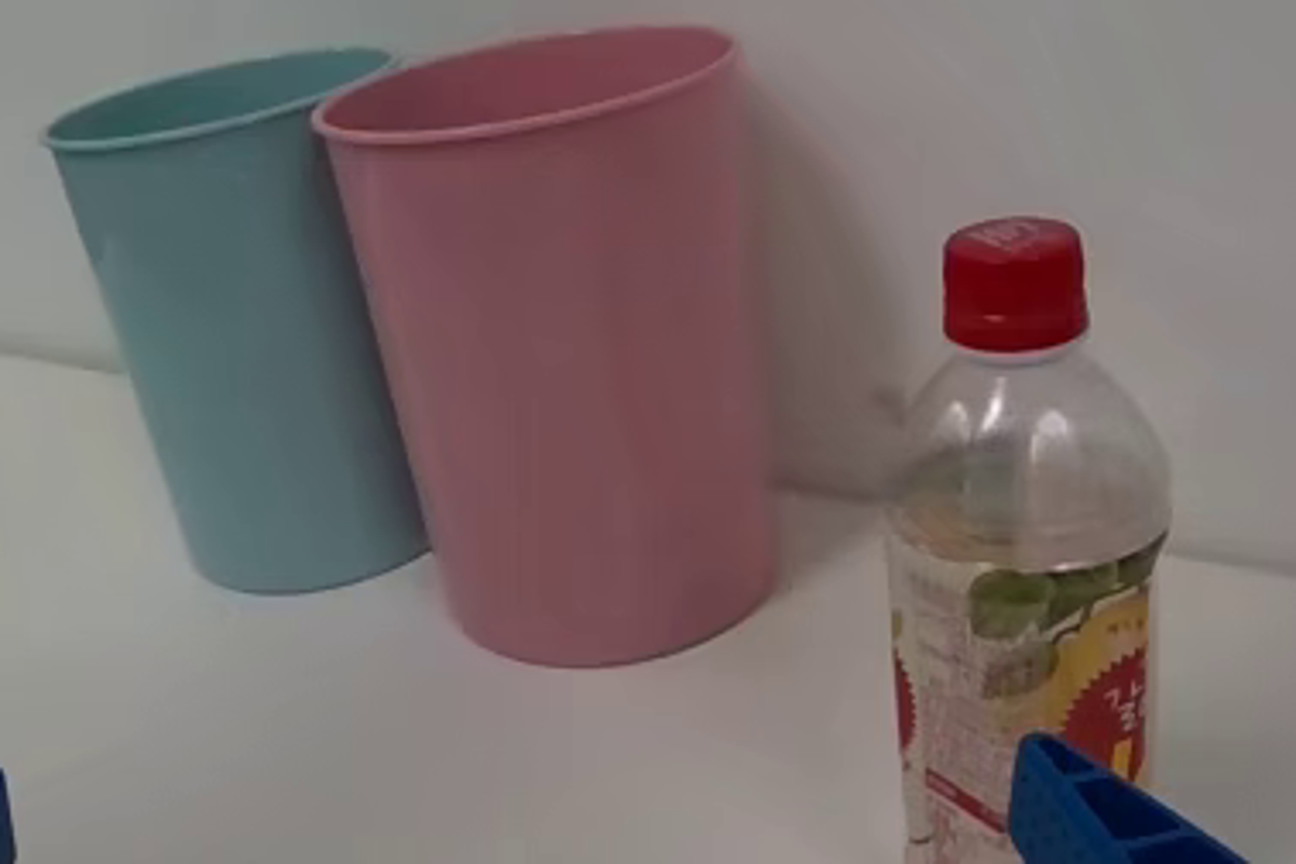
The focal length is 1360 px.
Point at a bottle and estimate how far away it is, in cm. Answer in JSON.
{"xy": [1020, 622], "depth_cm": 31.2}
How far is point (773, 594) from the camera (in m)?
0.557
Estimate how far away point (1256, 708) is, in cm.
44.8
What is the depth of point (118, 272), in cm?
57.4
